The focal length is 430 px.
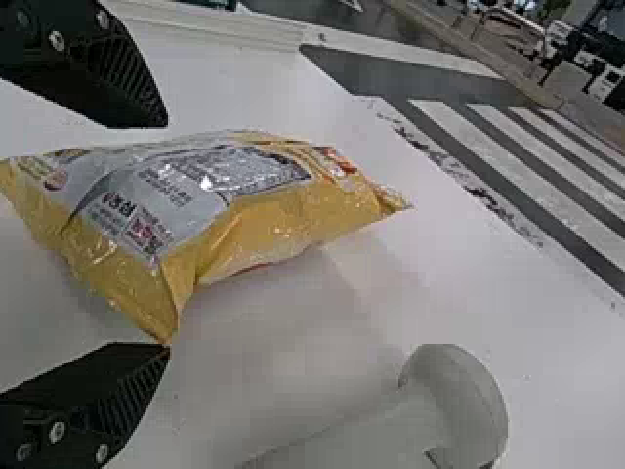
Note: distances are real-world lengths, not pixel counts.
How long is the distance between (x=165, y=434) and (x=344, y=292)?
0.552 ft

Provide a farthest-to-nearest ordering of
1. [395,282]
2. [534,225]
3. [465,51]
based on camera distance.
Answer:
[465,51] > [534,225] > [395,282]

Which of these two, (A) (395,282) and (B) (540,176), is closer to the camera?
(A) (395,282)

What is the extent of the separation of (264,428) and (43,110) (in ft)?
1.076

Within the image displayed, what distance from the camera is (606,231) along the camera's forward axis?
9.547 ft

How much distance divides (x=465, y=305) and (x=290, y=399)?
0.669 ft

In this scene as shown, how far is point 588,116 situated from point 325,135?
6.752 m

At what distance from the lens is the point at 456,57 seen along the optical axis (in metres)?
5.735

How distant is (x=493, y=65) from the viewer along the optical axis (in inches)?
243.81

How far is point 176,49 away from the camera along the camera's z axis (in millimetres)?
568

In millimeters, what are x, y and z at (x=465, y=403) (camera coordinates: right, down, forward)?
(72, 79, 196)

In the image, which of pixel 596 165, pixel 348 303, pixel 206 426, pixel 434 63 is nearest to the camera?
pixel 206 426

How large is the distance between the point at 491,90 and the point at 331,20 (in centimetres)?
205.8

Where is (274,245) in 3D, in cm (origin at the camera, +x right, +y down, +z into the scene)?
(-2.3, 0.6, 25.6)

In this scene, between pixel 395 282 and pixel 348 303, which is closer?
pixel 348 303

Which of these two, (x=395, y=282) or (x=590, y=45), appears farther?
(x=590, y=45)

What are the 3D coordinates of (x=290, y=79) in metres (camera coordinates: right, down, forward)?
(-0.033, -0.233, 0.636)

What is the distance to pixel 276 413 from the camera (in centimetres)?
24.0

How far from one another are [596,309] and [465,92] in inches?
174.91

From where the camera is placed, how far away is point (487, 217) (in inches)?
21.00

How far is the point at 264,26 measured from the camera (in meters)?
0.685

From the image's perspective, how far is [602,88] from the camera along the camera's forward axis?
24.435 feet

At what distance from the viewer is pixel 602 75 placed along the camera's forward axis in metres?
7.426
